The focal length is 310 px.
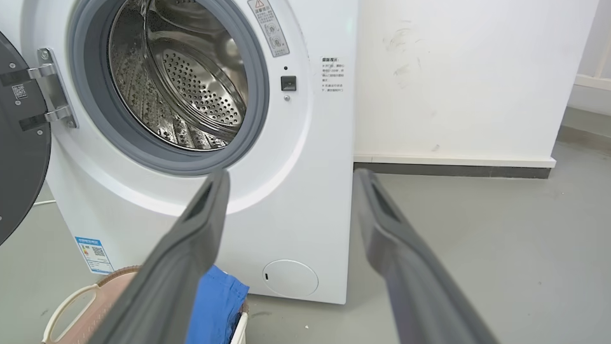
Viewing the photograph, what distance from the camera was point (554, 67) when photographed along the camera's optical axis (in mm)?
911

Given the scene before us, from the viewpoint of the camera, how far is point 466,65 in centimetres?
93.6

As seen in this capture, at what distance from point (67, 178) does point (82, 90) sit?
0.19 m

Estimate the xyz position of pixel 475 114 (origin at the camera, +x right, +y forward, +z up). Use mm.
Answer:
(530, 1005, 179)

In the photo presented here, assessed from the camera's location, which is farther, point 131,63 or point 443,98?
point 443,98

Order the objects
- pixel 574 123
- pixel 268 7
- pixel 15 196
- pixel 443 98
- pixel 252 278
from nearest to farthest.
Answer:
pixel 268 7 < pixel 15 196 < pixel 252 278 < pixel 443 98 < pixel 574 123

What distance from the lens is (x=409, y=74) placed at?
0.97m

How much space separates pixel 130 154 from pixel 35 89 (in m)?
0.18

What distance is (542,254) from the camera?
798 millimetres

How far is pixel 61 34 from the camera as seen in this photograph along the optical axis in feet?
1.52

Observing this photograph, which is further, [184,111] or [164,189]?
[184,111]

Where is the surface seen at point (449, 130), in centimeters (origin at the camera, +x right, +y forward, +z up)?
(46.4, 104.0, 13.4)

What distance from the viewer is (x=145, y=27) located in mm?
764

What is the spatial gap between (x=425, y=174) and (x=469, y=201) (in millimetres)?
181

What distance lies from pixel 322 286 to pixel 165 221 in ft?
1.09

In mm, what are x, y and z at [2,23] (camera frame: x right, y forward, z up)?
(-475, 442, 234)

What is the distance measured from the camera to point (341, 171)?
1.612ft

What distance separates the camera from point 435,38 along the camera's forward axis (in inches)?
35.82

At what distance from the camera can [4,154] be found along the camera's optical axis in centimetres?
44.7

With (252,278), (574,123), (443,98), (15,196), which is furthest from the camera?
(574,123)

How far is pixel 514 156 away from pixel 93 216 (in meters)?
1.21

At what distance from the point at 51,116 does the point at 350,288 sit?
67.7 centimetres

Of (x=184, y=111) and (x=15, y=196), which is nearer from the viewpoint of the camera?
(x=15, y=196)
